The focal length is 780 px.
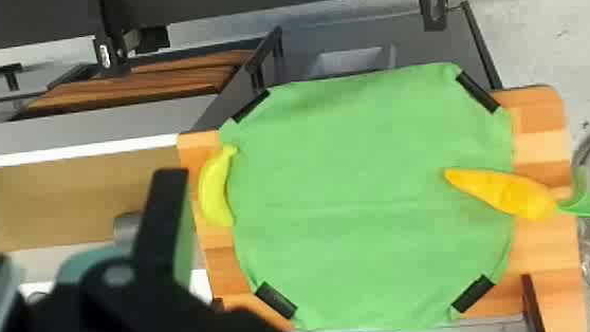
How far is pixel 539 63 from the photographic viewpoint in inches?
52.30

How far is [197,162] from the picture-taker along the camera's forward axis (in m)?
0.831

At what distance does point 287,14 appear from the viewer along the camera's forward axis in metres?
1.362

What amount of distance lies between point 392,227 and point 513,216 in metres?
0.121

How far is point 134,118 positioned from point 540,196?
0.495m

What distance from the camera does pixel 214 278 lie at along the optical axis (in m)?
0.877

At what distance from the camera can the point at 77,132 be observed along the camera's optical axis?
960mm

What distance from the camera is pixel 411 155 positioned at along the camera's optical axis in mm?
788

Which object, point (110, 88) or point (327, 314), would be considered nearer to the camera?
point (327, 314)

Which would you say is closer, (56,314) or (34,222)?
(56,314)

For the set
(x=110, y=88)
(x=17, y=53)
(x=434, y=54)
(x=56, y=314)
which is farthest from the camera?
(x=17, y=53)

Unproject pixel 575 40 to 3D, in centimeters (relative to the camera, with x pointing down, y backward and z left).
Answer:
(-21.1, -130.4, -47.0)

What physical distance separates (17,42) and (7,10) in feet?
0.099

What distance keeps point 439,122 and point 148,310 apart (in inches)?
27.08

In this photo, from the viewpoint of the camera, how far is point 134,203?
992 mm

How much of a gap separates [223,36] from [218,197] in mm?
651

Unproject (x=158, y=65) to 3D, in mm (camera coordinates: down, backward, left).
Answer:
(-177, -1339, 240)

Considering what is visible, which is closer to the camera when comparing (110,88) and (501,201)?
(501,201)

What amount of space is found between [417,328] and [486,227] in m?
0.140

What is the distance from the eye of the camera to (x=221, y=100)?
0.930 meters

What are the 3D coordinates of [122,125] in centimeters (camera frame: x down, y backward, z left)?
(-5.1, -95.0, 21.4)

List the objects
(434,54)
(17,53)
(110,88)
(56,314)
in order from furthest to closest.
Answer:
(17,53), (110,88), (434,54), (56,314)

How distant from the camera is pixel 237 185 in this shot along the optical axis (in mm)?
826
